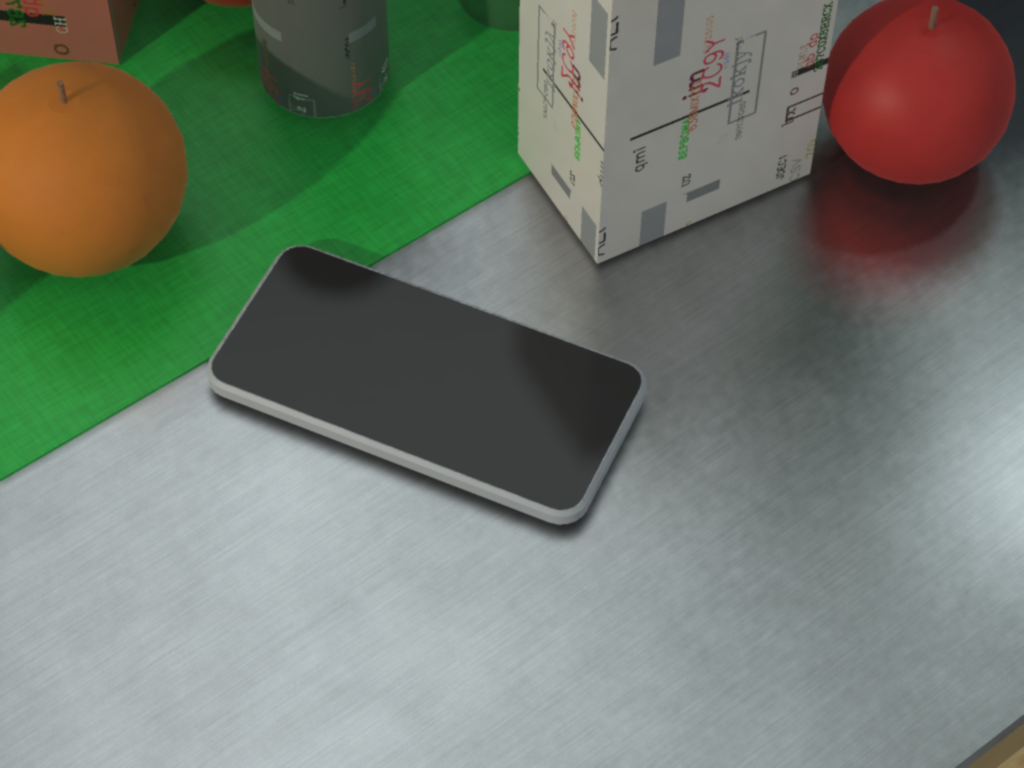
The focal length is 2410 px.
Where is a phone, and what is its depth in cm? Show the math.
Location: (429, 383)
Endpoints: (243, 309), (616, 452)
Apparent span = √((616 - 243)² + (452 - 309)²) = 399 px
Actual span ≈ 15.3 cm
Depth = focal length · actual span / apparent span = 2410 · 15.3 / 399 = 92.4 cm
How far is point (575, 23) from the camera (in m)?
0.86
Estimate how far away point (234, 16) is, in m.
1.01
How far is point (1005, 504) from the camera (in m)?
0.87
